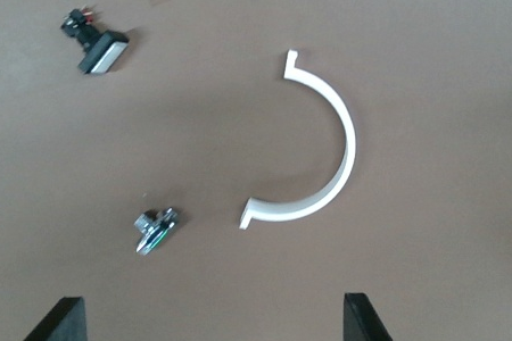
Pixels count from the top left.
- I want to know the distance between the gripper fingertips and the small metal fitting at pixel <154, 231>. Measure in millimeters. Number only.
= 347
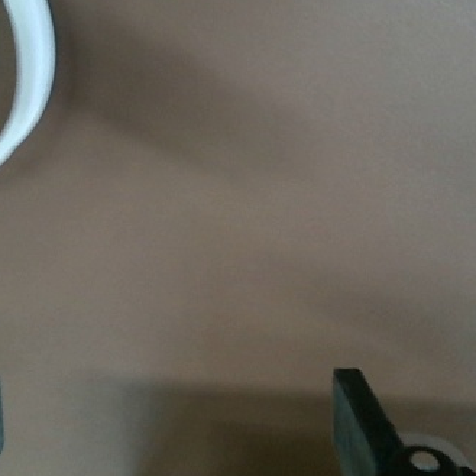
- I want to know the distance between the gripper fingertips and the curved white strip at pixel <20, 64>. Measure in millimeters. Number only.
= 162
